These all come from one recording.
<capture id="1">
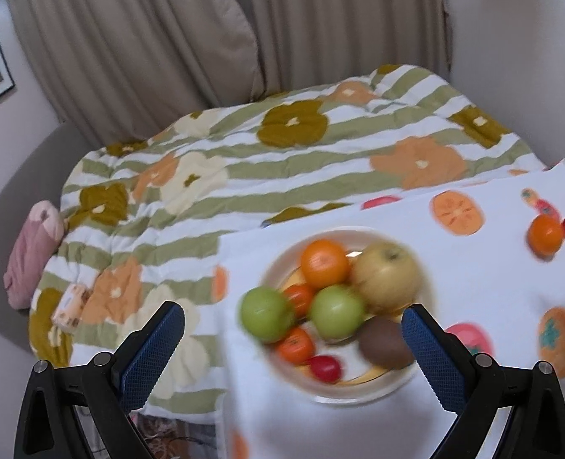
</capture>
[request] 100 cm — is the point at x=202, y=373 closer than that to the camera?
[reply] yes
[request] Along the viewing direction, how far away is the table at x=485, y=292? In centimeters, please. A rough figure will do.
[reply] 23
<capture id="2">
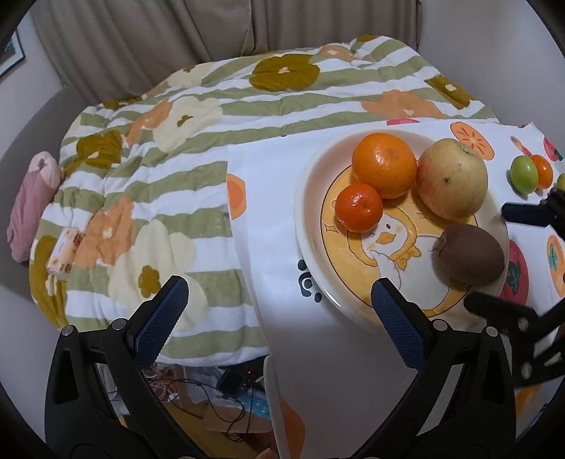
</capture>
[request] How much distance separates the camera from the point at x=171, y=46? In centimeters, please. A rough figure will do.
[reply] 73
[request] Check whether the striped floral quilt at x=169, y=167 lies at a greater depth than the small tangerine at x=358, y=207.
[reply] yes
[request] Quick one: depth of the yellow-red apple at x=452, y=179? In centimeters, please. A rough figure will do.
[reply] 12
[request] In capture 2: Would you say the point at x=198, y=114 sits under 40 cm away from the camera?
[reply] no
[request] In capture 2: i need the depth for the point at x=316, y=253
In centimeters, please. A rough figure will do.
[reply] 14
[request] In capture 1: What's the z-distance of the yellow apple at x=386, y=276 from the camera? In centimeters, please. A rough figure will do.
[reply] 22
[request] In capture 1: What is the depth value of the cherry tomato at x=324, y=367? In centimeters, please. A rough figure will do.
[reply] 21
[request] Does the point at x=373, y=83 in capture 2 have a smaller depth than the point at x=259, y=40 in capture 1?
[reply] yes
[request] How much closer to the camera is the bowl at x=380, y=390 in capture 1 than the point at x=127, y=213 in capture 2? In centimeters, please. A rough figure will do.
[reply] 30
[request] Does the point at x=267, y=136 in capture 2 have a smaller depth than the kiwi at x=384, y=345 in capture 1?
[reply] no
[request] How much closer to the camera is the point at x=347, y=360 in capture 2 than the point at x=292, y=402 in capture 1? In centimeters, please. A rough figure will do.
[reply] 10
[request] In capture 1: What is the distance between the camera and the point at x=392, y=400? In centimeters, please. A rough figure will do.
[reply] 19
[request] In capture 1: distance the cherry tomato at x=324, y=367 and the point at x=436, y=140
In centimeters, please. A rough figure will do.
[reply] 74
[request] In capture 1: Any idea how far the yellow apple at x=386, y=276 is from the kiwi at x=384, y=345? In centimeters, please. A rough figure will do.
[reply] 6
